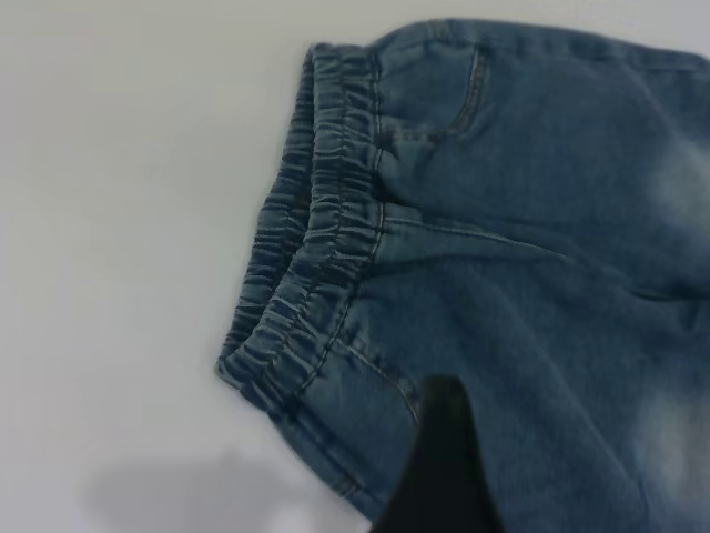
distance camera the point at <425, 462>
0.095 m
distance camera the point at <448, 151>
0.441 m
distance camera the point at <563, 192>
0.454 m
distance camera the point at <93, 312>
0.379 m
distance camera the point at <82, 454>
0.355 m
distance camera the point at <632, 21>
0.543 m
